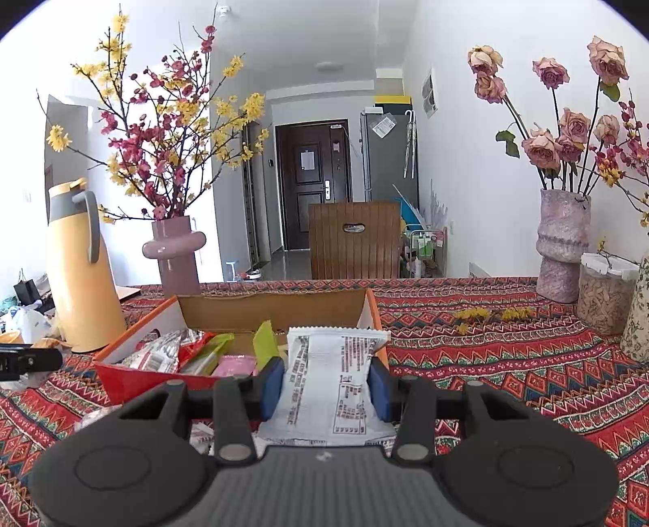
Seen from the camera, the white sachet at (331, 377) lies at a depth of 13.6 centimetres.
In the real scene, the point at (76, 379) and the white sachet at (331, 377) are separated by 45.4 centimetres, point to point.
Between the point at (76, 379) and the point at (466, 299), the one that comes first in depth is the point at (76, 379).
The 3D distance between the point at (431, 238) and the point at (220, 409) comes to 211.4 centimetres.
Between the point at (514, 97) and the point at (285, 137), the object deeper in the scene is the point at (285, 137).
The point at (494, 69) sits 40.2 centimetres from the camera.
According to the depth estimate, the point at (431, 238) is 199.8 centimetres from the camera.
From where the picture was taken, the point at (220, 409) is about 7.2 centimetres away.
